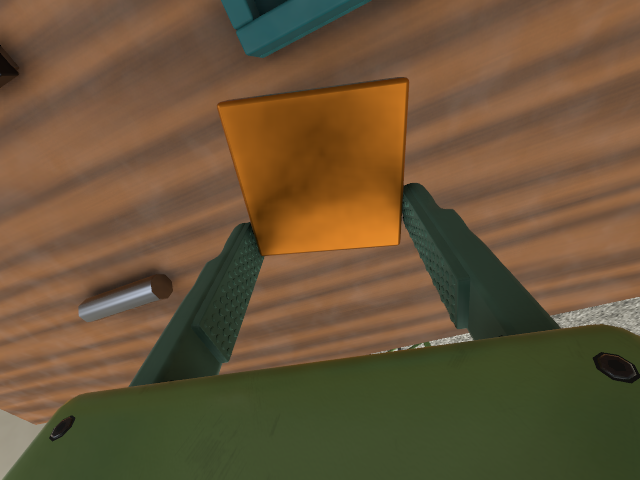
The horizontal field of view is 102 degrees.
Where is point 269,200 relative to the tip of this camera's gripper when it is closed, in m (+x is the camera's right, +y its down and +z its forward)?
(-0.028, -0.007, -0.022)

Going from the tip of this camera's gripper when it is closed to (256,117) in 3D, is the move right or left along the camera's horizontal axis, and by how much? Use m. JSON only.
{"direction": "left", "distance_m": 0.030}

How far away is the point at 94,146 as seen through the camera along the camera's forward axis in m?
0.265

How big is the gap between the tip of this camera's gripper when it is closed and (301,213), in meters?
0.023

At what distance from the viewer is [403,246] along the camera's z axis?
0.324m

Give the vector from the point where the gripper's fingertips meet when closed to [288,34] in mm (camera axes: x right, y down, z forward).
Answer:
(-25, -124, 27)

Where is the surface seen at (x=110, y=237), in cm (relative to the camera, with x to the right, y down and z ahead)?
(-26.3, -0.3, 32.7)

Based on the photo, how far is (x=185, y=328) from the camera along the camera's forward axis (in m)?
0.084

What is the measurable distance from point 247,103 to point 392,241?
0.091 meters

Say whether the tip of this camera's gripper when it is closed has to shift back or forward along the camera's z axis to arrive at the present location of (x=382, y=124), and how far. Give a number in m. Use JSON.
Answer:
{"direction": "back", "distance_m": 0.041}

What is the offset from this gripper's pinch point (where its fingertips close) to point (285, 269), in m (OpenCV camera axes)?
(-0.050, 0.052, 0.203)

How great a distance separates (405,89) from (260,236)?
0.092 m

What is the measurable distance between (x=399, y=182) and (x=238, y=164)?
0.072 meters

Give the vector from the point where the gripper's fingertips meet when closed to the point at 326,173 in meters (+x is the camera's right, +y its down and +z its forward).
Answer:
(-0.001, -0.018, -0.029)

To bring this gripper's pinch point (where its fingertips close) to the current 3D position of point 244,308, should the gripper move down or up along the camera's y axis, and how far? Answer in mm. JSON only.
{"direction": "down", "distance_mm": 43}

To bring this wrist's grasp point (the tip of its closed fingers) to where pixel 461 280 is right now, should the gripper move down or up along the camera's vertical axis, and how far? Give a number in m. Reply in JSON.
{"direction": "down", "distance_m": 0.023}

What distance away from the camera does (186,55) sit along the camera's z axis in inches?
8.70

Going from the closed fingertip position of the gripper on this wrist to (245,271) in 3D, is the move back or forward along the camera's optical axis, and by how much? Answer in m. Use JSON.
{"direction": "back", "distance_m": 0.022}

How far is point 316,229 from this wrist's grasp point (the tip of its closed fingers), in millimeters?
16

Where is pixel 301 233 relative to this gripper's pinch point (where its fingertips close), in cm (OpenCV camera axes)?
(-1.4, 0.9, -1.2)
